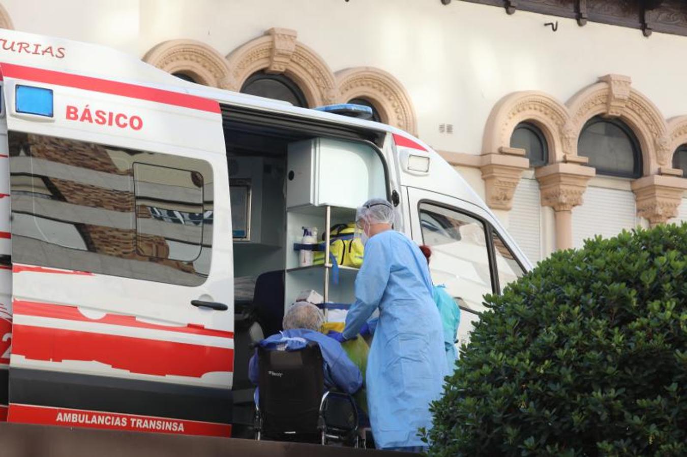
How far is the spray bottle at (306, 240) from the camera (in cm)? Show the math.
Opposite edges: (310, 227), (305, 266)
Actual size ≈ 25.4 cm
Size in the image = √((310 - 305)² + (266 - 227)²) = 39 px
Focal length ≈ 2140 px
Depth = focal length × actual size / size in the image = 2140 × 25.4 / 39 = 1393.7 cm
